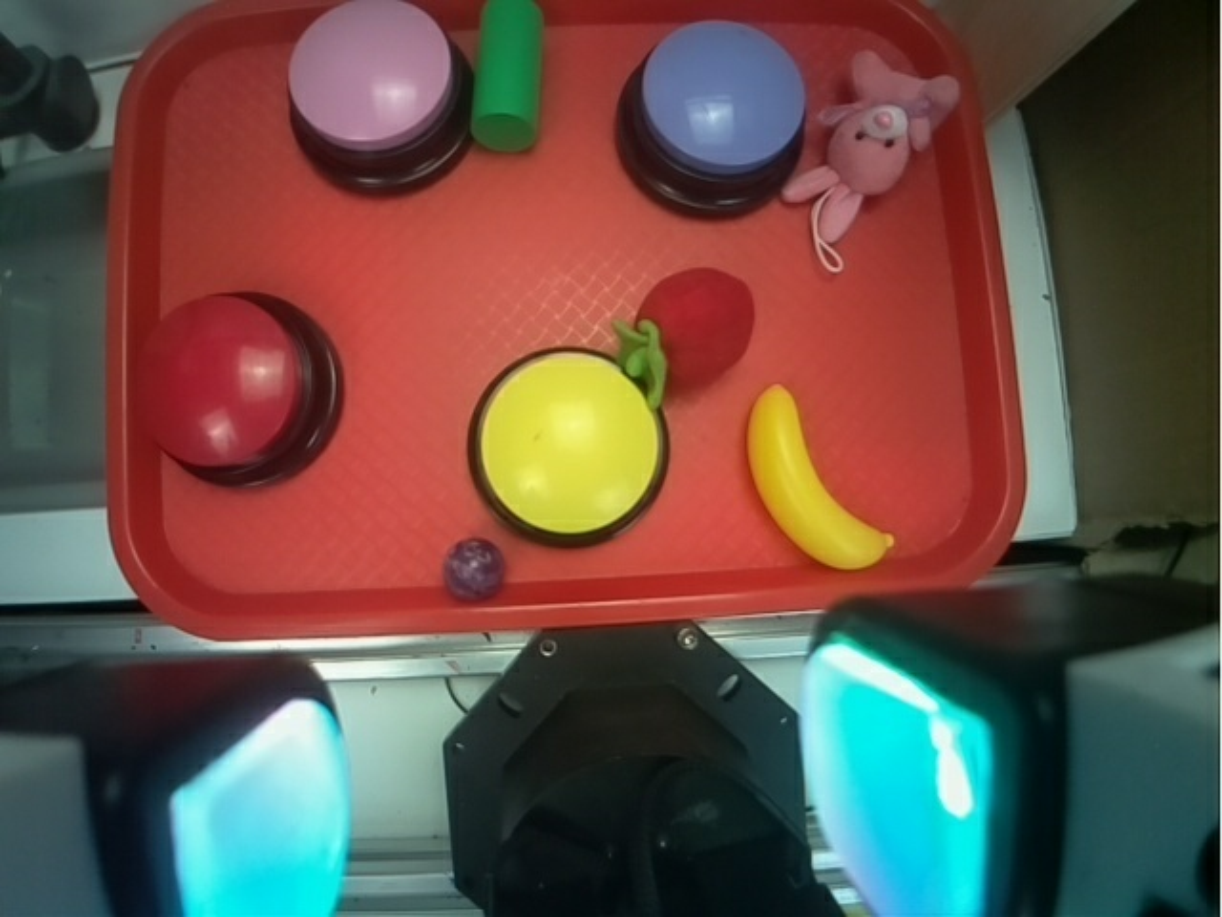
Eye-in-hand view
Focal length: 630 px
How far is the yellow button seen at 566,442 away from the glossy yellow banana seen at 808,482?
4.0 inches.
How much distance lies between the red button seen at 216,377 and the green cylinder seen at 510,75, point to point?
7.1 inches.
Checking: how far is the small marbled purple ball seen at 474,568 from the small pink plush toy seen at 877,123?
10.0 inches.
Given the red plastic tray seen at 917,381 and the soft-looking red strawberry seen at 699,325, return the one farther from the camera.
The red plastic tray.
